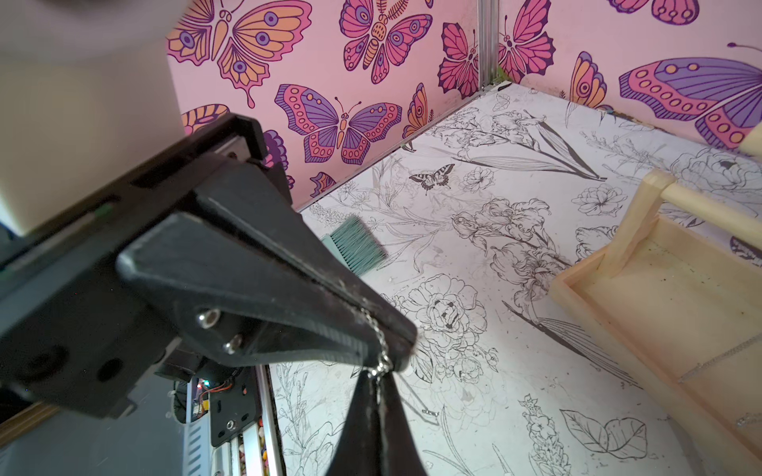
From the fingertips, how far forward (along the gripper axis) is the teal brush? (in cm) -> 35.5 cm
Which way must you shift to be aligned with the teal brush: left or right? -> left
